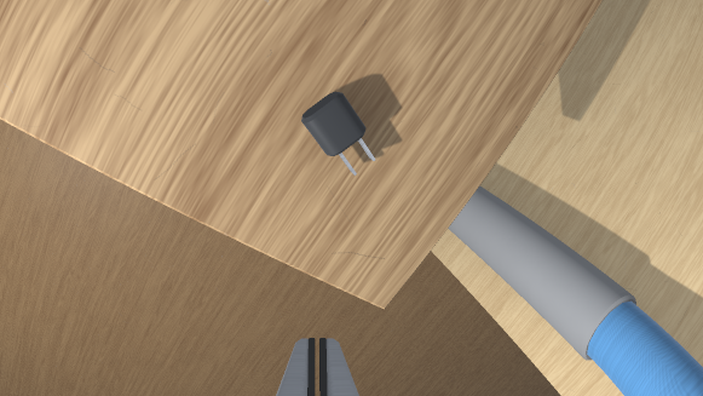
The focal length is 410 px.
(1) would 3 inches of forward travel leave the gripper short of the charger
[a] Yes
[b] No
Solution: a
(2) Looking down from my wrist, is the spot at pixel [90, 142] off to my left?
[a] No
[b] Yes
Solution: b
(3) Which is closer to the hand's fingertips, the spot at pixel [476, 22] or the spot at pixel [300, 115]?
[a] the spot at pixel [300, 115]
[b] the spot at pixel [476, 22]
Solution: a
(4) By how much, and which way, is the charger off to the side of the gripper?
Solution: Right: 0.4 inches
